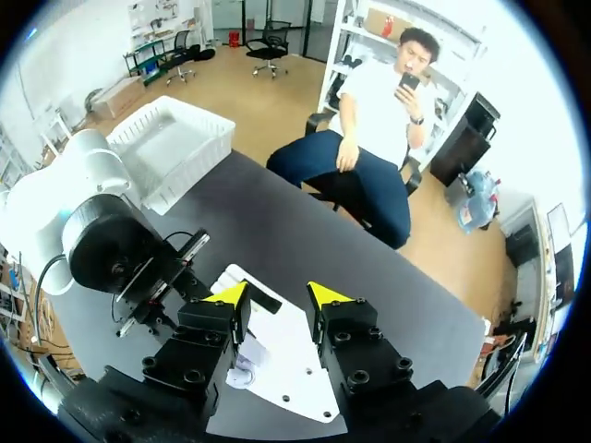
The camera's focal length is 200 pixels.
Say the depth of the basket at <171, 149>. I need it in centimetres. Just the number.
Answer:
42.3
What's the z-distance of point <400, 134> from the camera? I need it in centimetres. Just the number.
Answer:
74.2
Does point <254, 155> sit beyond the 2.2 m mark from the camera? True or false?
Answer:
false
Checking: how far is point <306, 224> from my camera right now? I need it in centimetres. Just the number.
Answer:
35.0
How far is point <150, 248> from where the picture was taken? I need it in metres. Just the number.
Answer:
0.127
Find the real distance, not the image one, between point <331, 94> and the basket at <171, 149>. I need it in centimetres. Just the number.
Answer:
171.9
